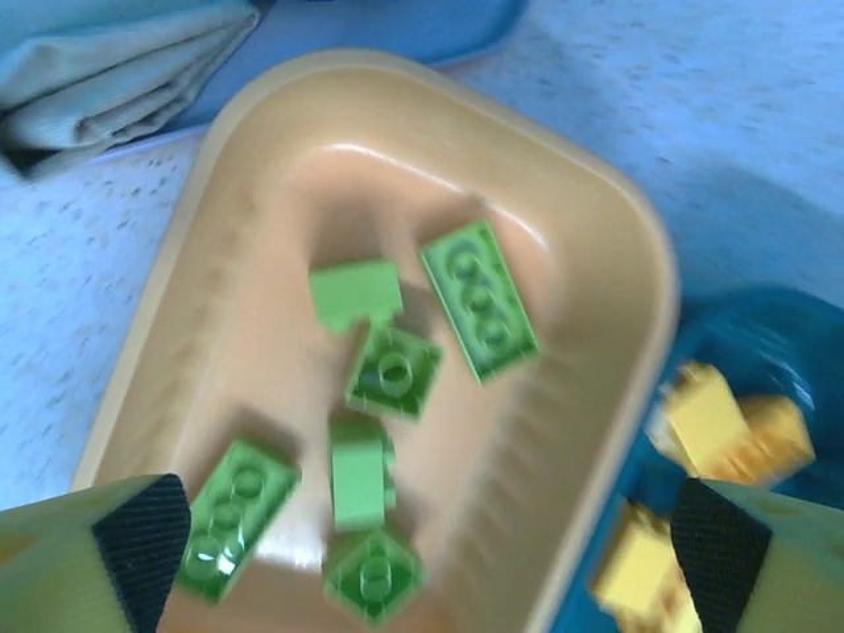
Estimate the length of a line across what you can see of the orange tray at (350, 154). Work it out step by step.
Real size ≈ 16.5 cm
Endpoints: (145, 292), (615, 474)
Size in pixels = sqrt((615 - 145)^2 + (474 - 292)^2) = 504 px
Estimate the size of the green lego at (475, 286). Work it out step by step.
Real size ≈ 6.2 cm
Endpoints: (451, 234), (511, 363)
Size in pixels = sqrt((511 - 451)^2 + (363 - 234)^2) = 142 px
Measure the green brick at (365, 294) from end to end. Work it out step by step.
Real size ≈ 3.1 cm
Endpoints: (314, 305), (399, 287)
Size in pixels = sqrt((399 - 314)^2 + (305 - 287)^2) = 87 px
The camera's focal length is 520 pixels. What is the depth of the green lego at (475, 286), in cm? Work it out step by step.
Depth = focal length * real size / size in pixels = 520 * 6.2 / 142 = 22.7 cm
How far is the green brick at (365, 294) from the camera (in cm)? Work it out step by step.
Depth = focal length * real size / size in pixels = 520 * 3.1 / 87 = 18.5 cm
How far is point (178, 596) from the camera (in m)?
0.212
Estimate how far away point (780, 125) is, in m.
0.257
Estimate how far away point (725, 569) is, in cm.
7.7
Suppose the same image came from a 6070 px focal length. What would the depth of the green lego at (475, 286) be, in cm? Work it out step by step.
Depth = focal length * real size / size in pixels = 6070 * 6.2 / 142 = 265.0 cm
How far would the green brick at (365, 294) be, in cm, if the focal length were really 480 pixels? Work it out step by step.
Depth = focal length * real size / size in pixels = 480 * 3.1 / 87 = 17.1 cm
